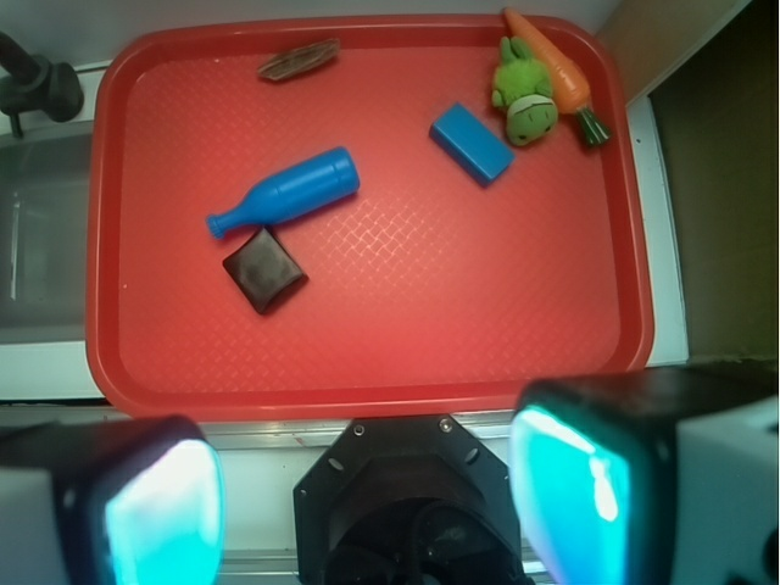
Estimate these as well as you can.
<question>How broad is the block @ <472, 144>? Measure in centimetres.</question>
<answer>Roughly 3.4 centimetres</answer>
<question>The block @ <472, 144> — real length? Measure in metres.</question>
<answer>Roughly 0.061 metres</answer>
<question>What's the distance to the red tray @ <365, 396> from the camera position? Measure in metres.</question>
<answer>Roughly 0.281 metres</answer>
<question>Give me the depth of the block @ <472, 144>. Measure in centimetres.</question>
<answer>Roughly 29.4 centimetres</answer>
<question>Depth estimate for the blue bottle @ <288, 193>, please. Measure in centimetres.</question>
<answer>Roughly 27.7 centimetres</answer>
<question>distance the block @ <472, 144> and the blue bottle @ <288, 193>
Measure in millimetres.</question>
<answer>Roughly 139 millimetres</answer>
